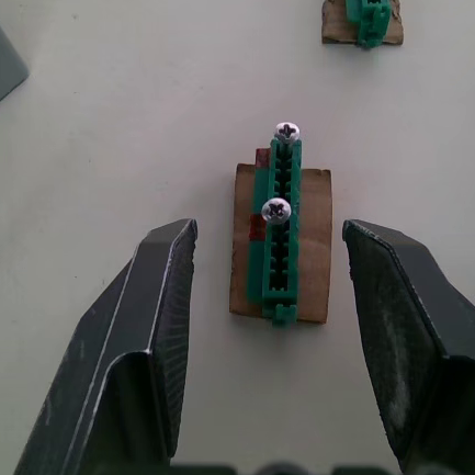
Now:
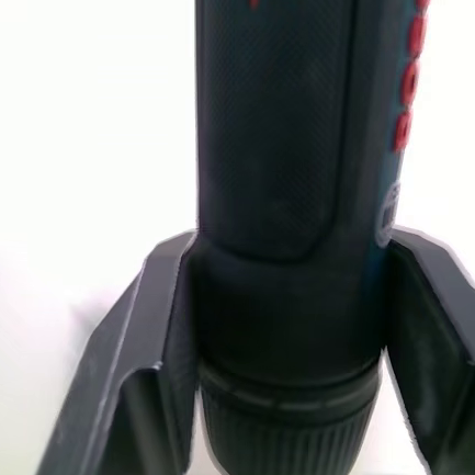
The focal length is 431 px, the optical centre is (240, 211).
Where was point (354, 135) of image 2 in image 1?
moved
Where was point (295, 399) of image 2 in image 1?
moved
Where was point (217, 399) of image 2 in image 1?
on the gripper
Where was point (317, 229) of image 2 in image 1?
moved
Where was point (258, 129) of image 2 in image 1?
moved
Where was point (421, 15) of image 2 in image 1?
out of view
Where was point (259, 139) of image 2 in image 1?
moved
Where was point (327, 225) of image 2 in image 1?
moved
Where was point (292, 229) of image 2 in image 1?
moved
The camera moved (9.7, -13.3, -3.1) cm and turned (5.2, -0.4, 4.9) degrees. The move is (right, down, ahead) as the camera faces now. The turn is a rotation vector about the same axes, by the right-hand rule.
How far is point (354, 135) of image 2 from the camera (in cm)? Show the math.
Same point in image 1: it moved, so can't triangulate
Depth by eye: about 6.1 cm
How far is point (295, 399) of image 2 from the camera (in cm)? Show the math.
Same point in image 1: it moved, so can't triangulate
Depth by eye: about 7.4 cm
